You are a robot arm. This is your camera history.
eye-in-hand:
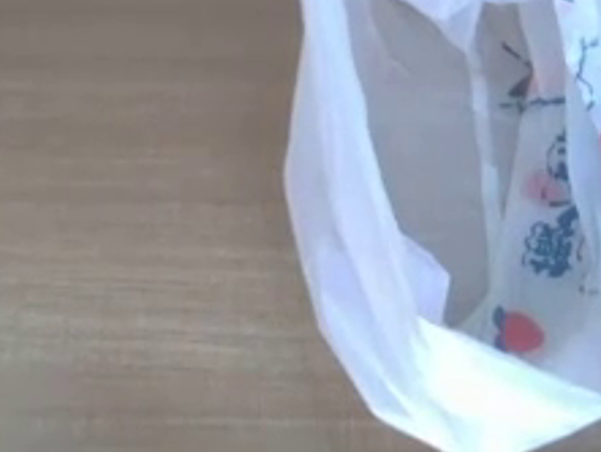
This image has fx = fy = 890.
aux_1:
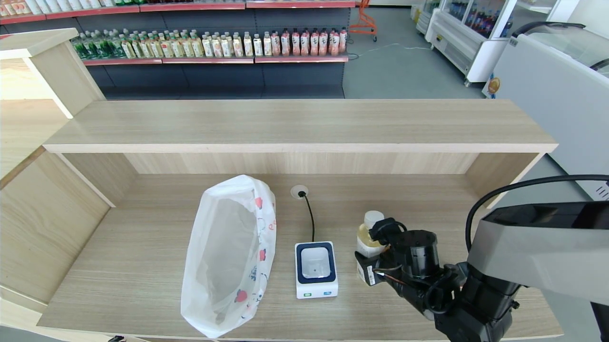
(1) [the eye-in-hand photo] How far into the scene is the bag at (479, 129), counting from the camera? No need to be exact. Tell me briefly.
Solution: 55 cm, roughly.
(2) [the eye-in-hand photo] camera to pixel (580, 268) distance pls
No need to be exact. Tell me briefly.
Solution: Looks like 47 cm.
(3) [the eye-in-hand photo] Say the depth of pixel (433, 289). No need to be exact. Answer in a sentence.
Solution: I'd estimate 38 cm.
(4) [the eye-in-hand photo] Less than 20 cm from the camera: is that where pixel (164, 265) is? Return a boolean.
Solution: False
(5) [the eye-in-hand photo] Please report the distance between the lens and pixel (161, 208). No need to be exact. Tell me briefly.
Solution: About 48 cm from the camera.
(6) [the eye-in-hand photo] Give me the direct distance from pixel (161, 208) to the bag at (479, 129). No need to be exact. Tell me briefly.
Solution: Around 19 cm, point to point.
